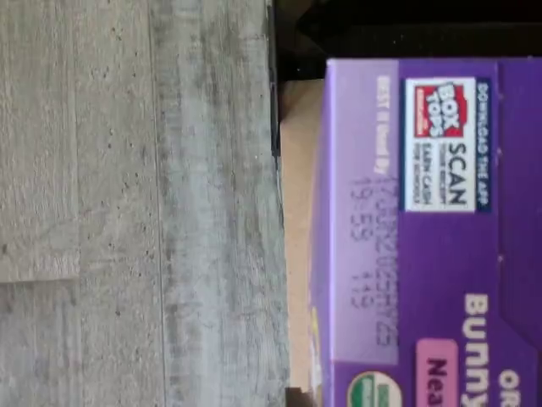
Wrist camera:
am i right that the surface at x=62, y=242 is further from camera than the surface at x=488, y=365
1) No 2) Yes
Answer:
2)
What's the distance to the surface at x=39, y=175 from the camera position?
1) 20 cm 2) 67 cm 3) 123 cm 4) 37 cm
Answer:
4)
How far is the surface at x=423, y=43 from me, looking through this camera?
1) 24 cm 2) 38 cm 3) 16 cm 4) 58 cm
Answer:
1)
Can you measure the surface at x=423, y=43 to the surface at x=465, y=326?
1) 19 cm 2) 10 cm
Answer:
1)
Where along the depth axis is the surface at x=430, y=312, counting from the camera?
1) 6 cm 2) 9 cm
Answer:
2)
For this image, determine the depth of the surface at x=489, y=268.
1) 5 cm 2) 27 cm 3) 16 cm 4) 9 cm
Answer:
4)
